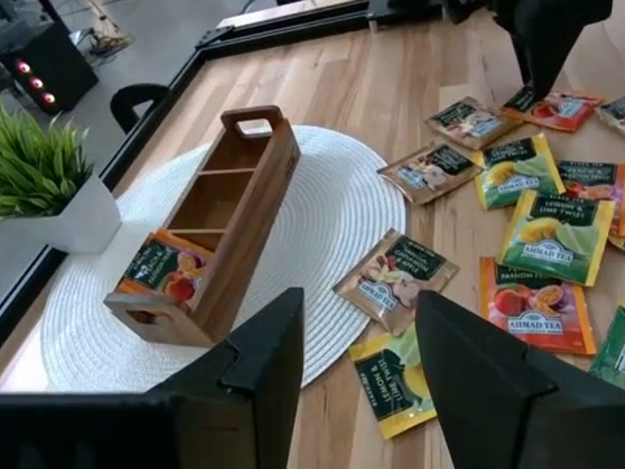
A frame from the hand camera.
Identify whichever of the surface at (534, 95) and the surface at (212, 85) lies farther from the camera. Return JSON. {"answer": "surface at (212, 85)"}
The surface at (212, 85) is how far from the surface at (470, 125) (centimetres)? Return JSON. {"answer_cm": 43.5}
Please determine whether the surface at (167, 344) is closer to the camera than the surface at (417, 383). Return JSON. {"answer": false}
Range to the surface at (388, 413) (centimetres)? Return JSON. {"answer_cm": 26.2}
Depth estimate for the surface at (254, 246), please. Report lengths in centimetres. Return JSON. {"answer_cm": 38.6}
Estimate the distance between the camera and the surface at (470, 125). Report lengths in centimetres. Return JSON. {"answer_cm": 42.3}
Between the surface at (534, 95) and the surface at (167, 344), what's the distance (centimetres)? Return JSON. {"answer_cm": 40.7}
